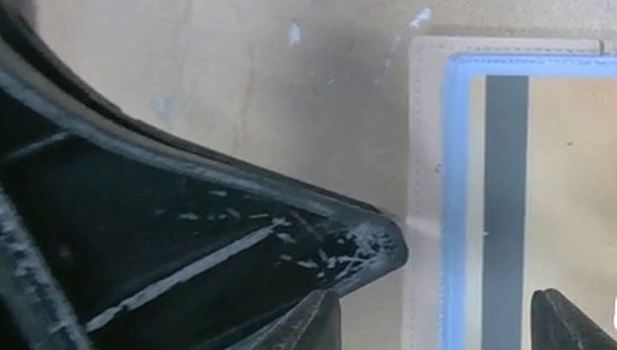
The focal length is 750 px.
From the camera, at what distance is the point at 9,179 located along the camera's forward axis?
0.166 m

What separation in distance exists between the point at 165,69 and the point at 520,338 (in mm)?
185

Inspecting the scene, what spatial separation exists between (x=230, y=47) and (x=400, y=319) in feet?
0.387

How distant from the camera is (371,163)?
0.776 ft

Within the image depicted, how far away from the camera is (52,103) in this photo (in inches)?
6.55

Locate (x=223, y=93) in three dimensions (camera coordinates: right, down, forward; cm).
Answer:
(-3.0, -3.0, 28.9)

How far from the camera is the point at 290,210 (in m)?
0.184

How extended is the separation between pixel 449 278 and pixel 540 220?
37 mm

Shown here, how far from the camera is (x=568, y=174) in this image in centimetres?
18.5

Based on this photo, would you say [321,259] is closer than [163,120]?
Yes

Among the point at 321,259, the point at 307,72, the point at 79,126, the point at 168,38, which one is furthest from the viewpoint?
the point at 168,38

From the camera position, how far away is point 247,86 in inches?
10.96

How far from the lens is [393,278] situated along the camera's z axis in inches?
9.26

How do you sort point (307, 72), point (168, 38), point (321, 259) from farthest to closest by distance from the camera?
point (168, 38) > point (307, 72) > point (321, 259)

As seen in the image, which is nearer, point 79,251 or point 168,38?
point 79,251

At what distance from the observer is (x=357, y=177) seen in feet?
0.793

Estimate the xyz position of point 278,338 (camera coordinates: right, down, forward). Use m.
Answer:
(-0.004, 0.025, 0.114)

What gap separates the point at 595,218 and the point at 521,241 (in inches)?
0.93

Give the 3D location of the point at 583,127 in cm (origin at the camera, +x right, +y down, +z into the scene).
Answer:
(6.9, -1.2, 18.1)

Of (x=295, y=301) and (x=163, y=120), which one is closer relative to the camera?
(x=295, y=301)

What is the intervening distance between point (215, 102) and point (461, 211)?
0.391 feet

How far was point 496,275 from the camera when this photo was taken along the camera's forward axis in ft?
0.674

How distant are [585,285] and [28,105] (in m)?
0.136
